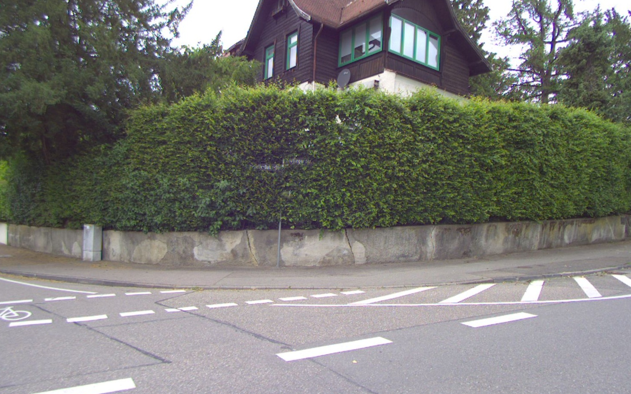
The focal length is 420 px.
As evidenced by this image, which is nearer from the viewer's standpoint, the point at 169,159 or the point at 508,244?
the point at 169,159

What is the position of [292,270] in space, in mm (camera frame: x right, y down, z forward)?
(-619, 1842, 10958)

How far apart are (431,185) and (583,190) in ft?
27.2

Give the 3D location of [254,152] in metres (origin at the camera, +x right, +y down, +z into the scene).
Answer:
(-1.70, -1.20, 11.73)

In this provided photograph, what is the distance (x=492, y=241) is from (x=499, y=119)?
3.78m

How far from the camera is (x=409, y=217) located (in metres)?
12.5

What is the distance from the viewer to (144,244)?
12.9 m

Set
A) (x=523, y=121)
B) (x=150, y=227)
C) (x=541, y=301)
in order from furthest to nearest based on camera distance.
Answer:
(x=523, y=121)
(x=150, y=227)
(x=541, y=301)

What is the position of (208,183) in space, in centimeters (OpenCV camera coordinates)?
(-312, -37, 1206)

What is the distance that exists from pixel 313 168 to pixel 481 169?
17.4 feet

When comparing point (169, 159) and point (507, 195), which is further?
point (507, 195)

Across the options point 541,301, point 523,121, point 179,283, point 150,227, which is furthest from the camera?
point 523,121

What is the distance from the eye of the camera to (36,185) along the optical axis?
51.6 ft

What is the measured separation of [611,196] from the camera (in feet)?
59.9

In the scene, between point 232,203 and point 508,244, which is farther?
point 508,244

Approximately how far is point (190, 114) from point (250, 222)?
11.2 ft

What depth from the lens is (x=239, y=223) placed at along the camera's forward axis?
12.2m

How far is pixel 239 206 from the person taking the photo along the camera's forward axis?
38.6 feet

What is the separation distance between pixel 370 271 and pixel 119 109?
30.8 feet

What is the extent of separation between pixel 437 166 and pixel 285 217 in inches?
178

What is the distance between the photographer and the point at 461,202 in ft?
42.9

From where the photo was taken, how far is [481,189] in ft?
44.2

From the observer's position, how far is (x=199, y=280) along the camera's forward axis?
9.37 m
